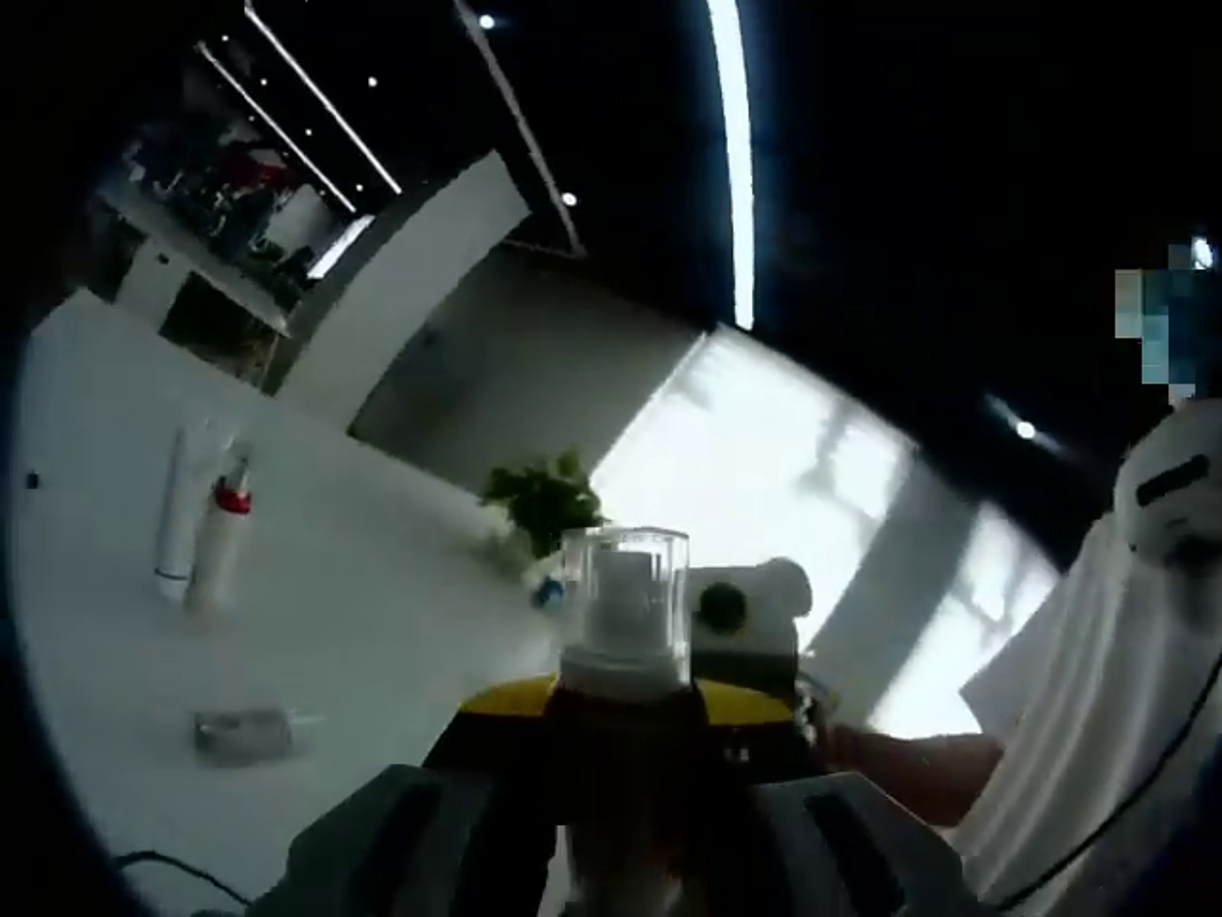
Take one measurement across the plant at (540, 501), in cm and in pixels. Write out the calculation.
Physical size ≈ 25.9 cm
Opposite edges: (510, 517), (587, 479)
Size in pixels = sqrt((587 - 510)^2 + (517 - 479)^2) = 86 px
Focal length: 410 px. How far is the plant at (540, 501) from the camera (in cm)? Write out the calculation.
Distance = focal length * physical size / size in pixels = 410 * 25.9 / 86 = 123.5 cm
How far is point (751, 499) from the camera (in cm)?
235.1
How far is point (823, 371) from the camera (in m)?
2.49
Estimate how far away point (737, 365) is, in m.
2.63
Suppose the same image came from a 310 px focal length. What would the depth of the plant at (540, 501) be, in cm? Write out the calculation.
Distance = focal length * physical size / size in pixels = 310 * 25.9 / 86 = 93.4 cm
